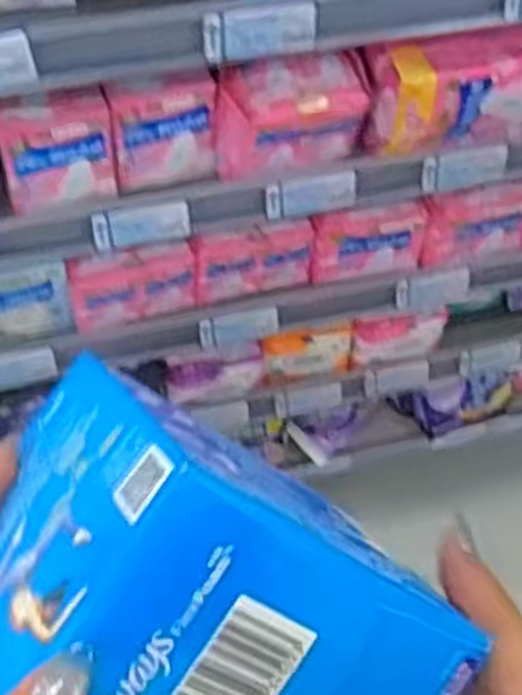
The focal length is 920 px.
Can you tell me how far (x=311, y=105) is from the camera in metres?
0.842

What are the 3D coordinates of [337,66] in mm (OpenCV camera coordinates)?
(70, -259, 850)

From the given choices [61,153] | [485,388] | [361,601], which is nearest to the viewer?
[361,601]

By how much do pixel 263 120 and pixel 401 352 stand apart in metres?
0.494

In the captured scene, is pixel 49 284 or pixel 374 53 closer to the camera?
pixel 374 53

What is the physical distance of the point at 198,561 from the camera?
0.226 meters

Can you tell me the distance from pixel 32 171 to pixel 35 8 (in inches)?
6.12

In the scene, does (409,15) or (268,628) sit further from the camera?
(409,15)

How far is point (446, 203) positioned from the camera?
3.458 feet

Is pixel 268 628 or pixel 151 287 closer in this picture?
pixel 268 628

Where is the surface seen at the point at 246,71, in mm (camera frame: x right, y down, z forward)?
(-14, -253, 842)

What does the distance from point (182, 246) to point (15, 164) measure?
245 mm

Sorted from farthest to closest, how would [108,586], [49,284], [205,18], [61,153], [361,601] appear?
1. [49,284]
2. [61,153]
3. [205,18]
4. [361,601]
5. [108,586]

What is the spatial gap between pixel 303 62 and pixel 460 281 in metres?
0.411

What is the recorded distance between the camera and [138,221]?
888 millimetres

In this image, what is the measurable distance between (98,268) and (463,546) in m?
0.753

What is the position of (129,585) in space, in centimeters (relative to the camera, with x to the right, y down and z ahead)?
(-3.2, 5.8, 22.2)

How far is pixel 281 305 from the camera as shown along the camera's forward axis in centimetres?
109.8

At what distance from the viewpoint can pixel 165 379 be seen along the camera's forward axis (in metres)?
1.174

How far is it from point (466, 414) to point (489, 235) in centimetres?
44.1

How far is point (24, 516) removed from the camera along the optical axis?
0.876 feet

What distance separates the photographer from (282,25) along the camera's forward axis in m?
0.743

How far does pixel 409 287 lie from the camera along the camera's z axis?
1.133m
